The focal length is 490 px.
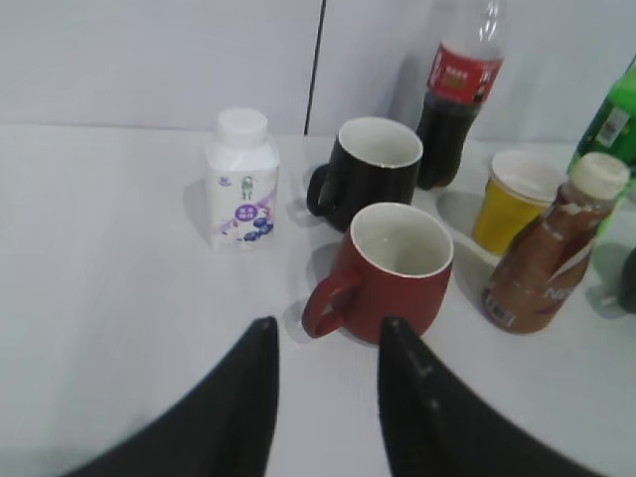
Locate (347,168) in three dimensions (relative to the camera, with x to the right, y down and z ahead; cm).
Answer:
(2.6, -4.7, 43.4)

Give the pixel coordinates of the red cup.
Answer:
[389,265]

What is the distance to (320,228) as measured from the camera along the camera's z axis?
0.476 meters

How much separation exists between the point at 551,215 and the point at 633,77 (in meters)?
0.169

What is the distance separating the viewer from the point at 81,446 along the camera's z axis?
0.299 metres

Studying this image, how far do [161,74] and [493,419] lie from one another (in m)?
0.523

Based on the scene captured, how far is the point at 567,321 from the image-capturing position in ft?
1.405

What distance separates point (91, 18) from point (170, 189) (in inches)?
7.06

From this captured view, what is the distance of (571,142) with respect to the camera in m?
0.677

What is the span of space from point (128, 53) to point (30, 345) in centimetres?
30.4

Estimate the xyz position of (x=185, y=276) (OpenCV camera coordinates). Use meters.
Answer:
(-0.111, 0.046, 0.408)

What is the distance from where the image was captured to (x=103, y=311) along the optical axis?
37.2 centimetres

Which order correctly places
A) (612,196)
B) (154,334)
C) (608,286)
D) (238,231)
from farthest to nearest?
(608,286) → (238,231) → (154,334) → (612,196)

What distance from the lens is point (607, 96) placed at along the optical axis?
17.27 inches

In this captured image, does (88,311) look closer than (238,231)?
Yes

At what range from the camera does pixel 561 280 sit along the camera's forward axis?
0.363m

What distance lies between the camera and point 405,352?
3.82 inches

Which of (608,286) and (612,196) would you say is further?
(608,286)
